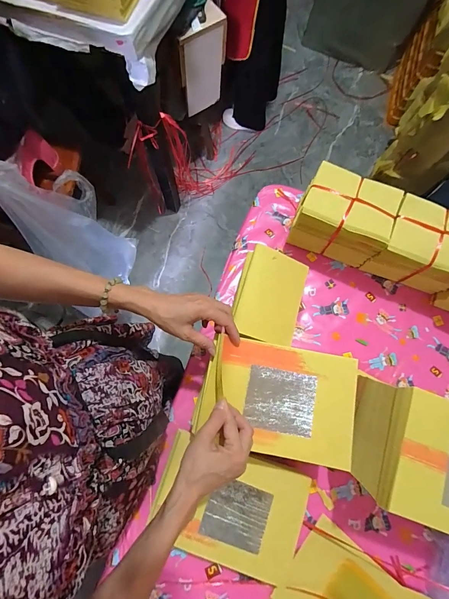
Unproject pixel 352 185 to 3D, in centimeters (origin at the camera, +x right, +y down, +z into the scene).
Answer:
(23.4, -20.9, 54.8)

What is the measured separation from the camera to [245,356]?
0.471m

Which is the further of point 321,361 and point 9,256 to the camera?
point 321,361

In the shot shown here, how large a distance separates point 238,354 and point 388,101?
1.848 meters

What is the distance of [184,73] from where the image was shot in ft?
3.422

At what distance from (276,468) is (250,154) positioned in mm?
1486

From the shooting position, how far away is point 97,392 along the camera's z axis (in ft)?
1.280

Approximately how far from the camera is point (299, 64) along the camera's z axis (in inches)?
65.78

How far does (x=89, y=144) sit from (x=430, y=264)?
125.1cm

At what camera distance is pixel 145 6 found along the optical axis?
0.715m

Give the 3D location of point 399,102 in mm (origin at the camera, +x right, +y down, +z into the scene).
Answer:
(889, -998, 1523)

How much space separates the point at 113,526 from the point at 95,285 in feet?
1.010

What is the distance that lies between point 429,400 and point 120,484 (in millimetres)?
426

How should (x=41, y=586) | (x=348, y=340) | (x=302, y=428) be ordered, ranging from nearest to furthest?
1. (x=41, y=586)
2. (x=302, y=428)
3. (x=348, y=340)

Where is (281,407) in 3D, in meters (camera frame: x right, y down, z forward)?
(0.089, 0.166, 0.462)

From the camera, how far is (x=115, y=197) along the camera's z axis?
140.7cm

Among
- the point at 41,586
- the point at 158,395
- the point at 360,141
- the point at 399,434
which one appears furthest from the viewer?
the point at 360,141

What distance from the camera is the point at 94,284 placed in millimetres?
394

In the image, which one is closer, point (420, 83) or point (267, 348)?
point (267, 348)

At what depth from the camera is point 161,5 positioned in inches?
30.09

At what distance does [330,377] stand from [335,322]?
18.8 centimetres

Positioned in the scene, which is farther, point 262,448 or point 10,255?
point 262,448

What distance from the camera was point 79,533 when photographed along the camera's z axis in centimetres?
24.8
